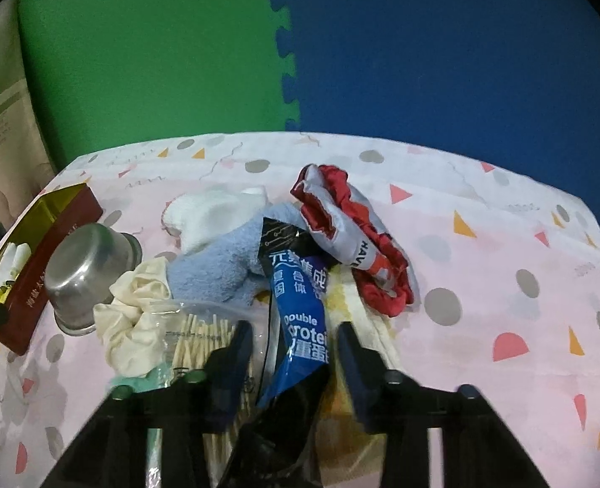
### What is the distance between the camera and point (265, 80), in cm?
Estimated at 32.2 centimeters.

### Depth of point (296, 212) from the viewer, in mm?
I'd estimate 171 millimeters.

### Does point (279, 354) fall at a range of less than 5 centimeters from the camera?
no

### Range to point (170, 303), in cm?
Roughly 14.5 centimeters.

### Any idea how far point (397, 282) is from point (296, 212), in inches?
That's roughly 3.1 inches.

